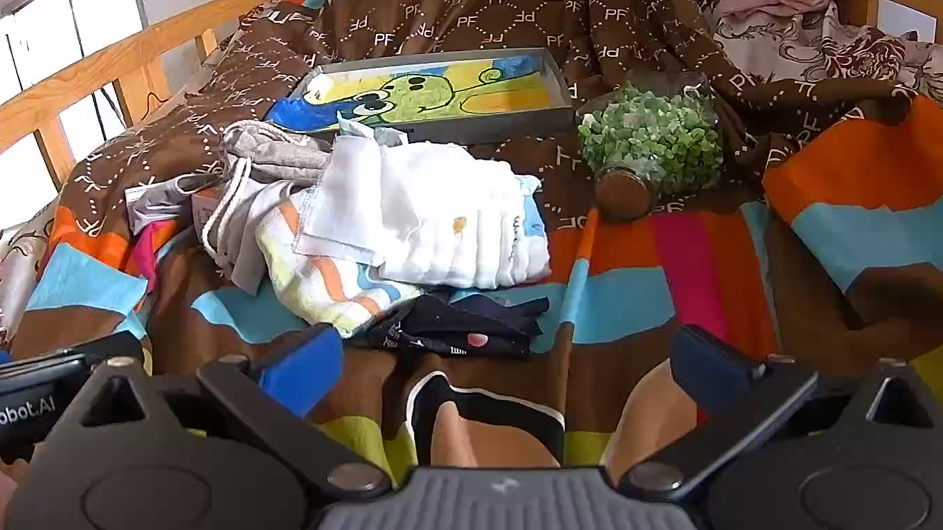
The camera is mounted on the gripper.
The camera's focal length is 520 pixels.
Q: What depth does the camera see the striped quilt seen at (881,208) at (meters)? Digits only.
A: 0.288
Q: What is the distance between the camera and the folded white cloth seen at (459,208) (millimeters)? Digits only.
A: 352
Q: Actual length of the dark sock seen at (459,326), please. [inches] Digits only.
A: 3.7
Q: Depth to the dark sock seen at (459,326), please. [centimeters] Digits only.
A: 28.9
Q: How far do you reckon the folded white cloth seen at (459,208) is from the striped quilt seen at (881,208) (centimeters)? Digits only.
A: 30.0
